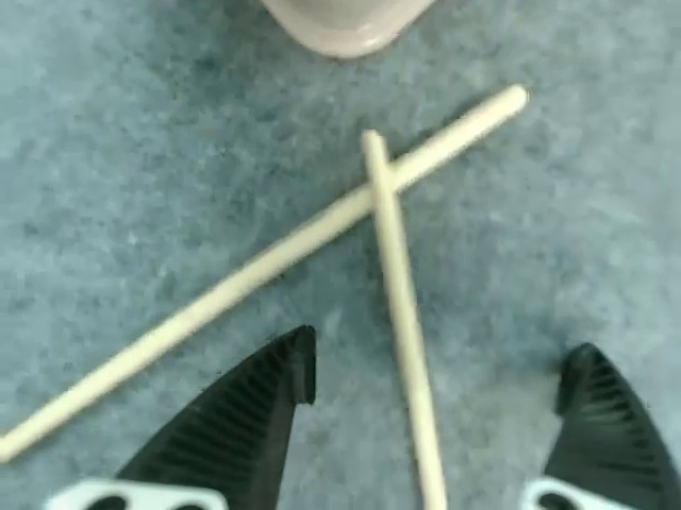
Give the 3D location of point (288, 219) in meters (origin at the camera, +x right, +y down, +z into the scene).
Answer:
(-0.019, -0.010, 0.139)

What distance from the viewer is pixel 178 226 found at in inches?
5.60

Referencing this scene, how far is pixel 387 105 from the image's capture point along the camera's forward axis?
0.138 meters

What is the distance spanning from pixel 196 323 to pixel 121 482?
64 mm

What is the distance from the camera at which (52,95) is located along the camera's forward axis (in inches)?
5.86

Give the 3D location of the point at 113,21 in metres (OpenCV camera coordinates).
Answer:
(-0.075, -0.072, 0.148)

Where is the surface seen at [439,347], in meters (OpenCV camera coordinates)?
(0.023, 0.026, 0.133)

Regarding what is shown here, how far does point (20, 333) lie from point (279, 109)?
0.104m

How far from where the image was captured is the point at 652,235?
0.128 meters

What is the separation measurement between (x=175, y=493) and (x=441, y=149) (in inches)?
3.94

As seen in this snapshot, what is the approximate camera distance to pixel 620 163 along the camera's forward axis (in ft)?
0.424

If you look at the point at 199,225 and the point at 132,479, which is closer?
the point at 132,479

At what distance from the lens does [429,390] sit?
133 mm

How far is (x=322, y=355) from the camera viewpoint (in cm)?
13.6

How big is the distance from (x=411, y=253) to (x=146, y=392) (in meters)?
0.088

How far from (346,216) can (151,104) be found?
0.227 ft

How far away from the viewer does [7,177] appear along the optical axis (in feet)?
0.489

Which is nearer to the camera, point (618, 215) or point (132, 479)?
point (132, 479)

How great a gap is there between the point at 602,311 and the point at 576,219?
0.026 m

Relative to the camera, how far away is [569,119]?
13.1 centimetres
